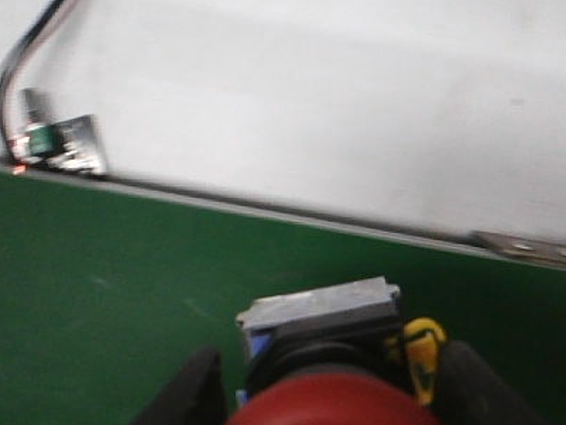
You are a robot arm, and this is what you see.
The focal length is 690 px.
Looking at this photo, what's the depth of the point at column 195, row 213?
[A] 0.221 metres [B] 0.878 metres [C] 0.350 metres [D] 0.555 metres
[A] 0.221 metres

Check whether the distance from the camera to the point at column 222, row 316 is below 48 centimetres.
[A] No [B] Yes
[B] Yes

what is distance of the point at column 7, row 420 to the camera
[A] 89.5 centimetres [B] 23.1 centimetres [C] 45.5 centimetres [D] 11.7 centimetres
[B] 23.1 centimetres

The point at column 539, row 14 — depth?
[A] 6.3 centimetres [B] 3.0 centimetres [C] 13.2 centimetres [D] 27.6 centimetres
[D] 27.6 centimetres

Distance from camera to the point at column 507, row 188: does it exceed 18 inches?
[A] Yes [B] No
[B] No

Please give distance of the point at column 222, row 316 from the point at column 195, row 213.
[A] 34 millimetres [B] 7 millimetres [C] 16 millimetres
[A] 34 millimetres

